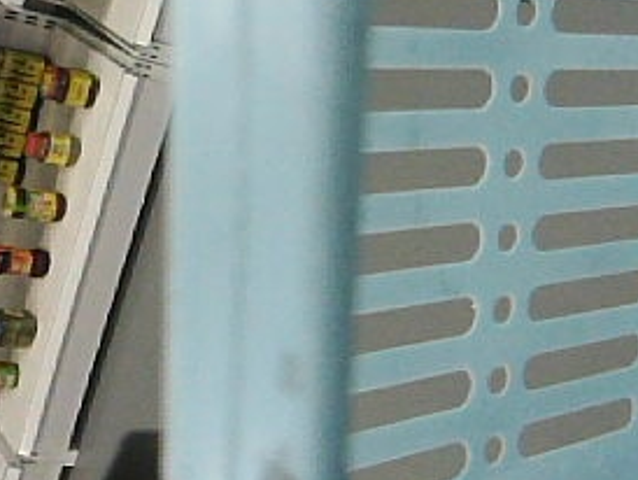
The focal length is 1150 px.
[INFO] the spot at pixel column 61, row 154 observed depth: 227.4 cm
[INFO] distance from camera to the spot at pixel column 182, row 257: 8.4 cm
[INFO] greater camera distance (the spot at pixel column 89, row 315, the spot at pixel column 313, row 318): the spot at pixel column 89, row 315
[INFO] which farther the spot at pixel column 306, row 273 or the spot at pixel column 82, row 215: the spot at pixel column 82, row 215
